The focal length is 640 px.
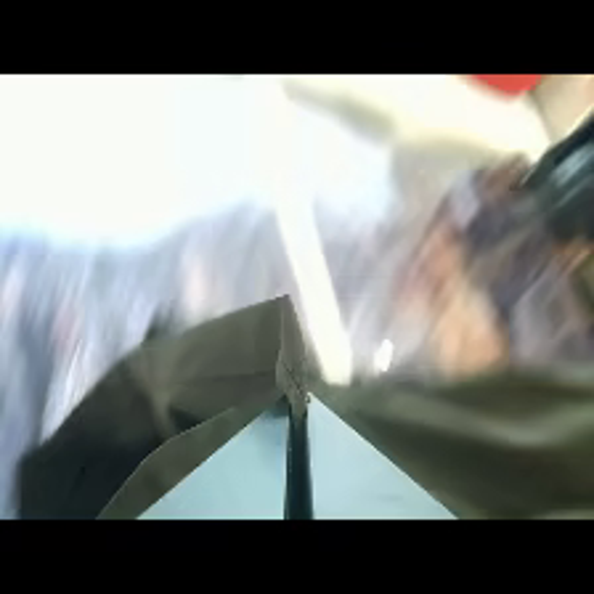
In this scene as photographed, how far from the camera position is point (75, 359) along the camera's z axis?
521 millimetres

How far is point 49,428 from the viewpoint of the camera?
18.82 inches

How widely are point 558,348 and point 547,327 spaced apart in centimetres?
3.5

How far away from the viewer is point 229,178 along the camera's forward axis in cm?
74.1

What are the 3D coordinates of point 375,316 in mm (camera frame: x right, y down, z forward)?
(114, 11, 742)

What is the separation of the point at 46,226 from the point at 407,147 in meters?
0.637

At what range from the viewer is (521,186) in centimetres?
116.7

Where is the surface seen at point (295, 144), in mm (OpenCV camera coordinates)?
(25, -217, 849)

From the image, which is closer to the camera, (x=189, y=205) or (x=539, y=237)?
(x=189, y=205)

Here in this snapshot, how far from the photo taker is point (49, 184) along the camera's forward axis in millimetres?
600

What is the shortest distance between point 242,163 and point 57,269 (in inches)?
11.76

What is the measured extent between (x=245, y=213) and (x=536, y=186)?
2.314 ft

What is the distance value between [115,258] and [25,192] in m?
0.100

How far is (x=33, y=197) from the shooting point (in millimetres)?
582

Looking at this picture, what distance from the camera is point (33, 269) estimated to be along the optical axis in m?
0.542

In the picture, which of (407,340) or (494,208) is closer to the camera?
(407,340)

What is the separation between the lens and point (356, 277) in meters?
0.769

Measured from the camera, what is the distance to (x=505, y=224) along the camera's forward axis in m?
1.049

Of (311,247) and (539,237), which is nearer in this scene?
(311,247)

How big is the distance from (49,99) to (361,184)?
424mm

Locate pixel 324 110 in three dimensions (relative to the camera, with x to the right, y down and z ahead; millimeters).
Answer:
(71, -295, 949)
